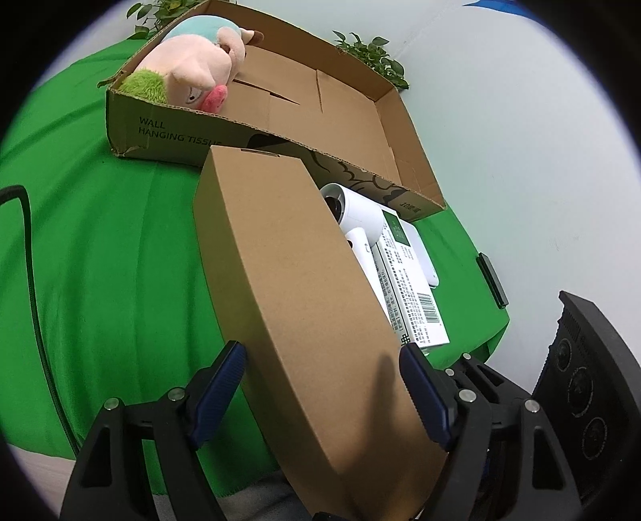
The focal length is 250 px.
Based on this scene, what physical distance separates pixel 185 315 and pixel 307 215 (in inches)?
4.07

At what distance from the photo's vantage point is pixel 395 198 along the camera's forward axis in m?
0.328

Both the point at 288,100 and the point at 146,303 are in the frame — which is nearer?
the point at 146,303

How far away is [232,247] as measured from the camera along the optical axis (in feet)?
0.403

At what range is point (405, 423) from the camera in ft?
0.362

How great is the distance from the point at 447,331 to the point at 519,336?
0.529 m

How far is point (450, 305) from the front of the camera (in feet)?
1.242

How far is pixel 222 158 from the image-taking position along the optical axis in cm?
14.2

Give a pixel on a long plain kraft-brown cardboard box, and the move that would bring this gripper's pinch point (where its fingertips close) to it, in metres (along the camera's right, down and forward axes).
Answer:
[296,289], offset (-0.014, -0.029, -0.006)

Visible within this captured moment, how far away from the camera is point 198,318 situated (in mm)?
145

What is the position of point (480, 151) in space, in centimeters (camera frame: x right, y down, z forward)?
(57.8, -46.7, 69.1)

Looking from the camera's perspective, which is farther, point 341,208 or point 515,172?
point 515,172

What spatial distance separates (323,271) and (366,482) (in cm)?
11.5

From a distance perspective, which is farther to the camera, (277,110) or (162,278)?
(277,110)

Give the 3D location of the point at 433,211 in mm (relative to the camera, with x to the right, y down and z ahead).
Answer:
(182, -111, 376)

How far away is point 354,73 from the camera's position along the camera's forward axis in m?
0.417

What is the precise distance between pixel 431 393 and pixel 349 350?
0.164ft

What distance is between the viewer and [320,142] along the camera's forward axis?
32.8 cm

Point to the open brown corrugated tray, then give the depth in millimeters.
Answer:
(320, 104), 365 millimeters
